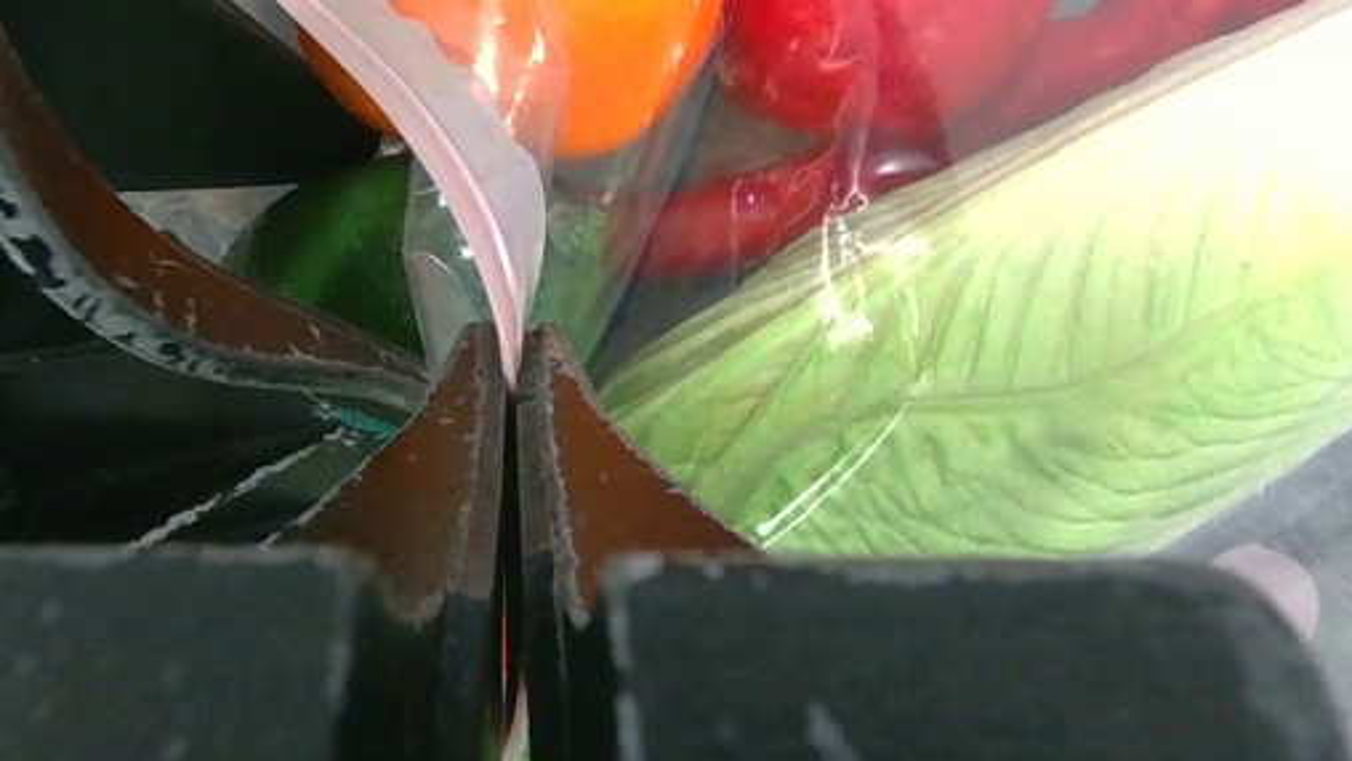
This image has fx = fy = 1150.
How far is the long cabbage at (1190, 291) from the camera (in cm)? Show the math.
Physical size ≈ 7.3 cm
Endpoints: (1101, 102), (1277, 475)
Apparent size = sqrt((1277 - 1101)^2 + (475 - 102)^2) = 412 px
Depth = focal length * physical size / apparent size = 1150 * 7.3 / 412 = 20.4 cm
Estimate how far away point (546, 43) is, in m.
0.174
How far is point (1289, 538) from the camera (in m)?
0.259
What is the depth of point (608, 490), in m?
0.090
